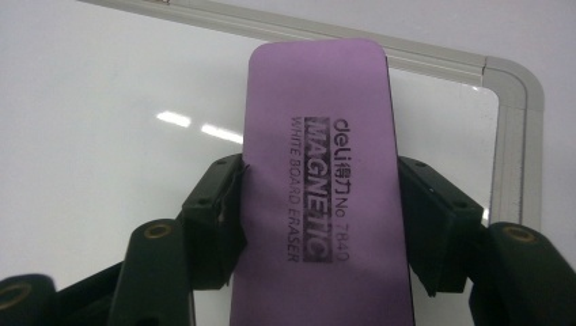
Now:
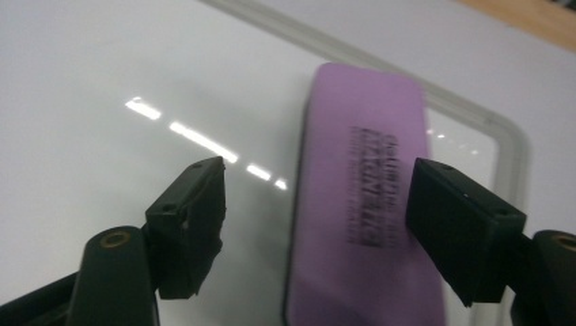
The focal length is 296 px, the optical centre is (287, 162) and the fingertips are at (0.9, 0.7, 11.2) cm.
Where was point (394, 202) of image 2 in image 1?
[345, 204]
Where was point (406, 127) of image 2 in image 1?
[364, 105]
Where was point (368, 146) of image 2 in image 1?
[313, 138]
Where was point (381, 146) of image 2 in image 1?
[329, 135]
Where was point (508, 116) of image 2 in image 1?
[515, 58]
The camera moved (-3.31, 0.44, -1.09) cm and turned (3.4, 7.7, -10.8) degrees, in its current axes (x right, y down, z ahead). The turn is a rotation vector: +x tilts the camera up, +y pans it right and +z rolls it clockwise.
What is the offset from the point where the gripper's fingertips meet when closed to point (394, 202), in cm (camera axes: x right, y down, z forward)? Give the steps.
Match in image 1: (345, 204)
Lens distortion: small
With the camera's turn undone = (345, 204) rotated by (-3.4, -7.7, 10.8) degrees = (295, 228)
Disparity in x = 295 - 394 = -99 px
Pixels from centre = 295 - 287 = 8 px
Depth = (focal length · move right - pixels from centre · move ahead) / disparity = (296 · (-3.31) - 8 · (-1.09)) / (-99) = (-979.76 - (-8.72)) / (-99) = -971.04 / (-99) = 9.8 cm
Right of the camera = (x - centre x) · depth / focal length = (394 - 287) · 9.8 / 296 = 3.5 cm
Down from the camera = (y - centre y) · depth / focal length = (202 - 162) · 9.8 / 296 = 1.3 cm
From the fingertips = (right, down, depth) - fingertips = (3.5, 1.3, 9.8) - (0.9, 0.7, 11.2) = (2.6, 0.6, -1.4) cm
Between the fingers? maybe
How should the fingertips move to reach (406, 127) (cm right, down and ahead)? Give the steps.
Match in image 1: (364, 105)
Lens distortion: small
With the camera's turn undone = (364, 105) rotated by (-3.4, -7.7, 10.8) degrees = (330, 135)
Disparity in x = 330 - 406 = -76 px
Pixels from centre = 330 - 287 = 43 px
Depth = (focal length · move right - pixels from centre · move ahead) / disparity = (296 · (-3.31) - 43 · (-1.09)) / (-76) = (-979.76 - (-46.87)) / (-76) = -932.89 / (-76) = 12.3 cm
Right of the camera = (x - centre x) · depth / focal length = (406 - 287) · 12.3 / 296 = 4.9 cm
Down from the camera = (y - centre y) · depth / focal length = (127 - 162) · 12.3 / 296 = -1.5 cm
From the fingertips = (right, down, depth) - fingertips = (4.9, -1.5, 12.3) - (0.9, 0.7, 11.2) = (4.0, -2.2, 1.1) cm
Between the fingers? no
